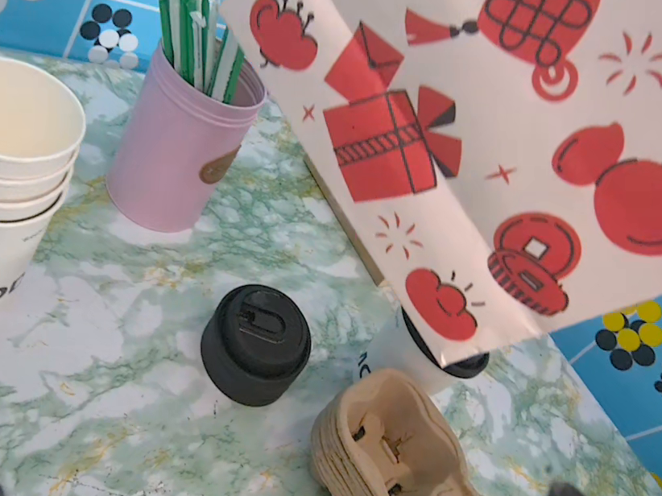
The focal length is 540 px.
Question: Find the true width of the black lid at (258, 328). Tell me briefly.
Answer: Best guess: 3 inches.

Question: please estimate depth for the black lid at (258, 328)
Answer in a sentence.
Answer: I'd estimate 18 inches.

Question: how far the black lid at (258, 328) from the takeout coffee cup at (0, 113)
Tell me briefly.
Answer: About 10 inches.

